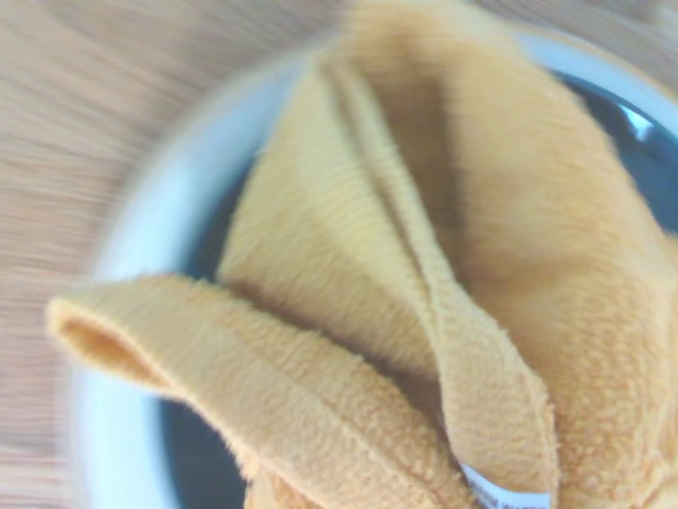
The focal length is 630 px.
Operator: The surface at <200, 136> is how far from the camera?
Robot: 20.6 cm
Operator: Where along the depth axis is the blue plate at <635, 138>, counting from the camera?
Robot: 22.3 cm
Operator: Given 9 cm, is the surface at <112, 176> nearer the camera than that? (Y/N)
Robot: N
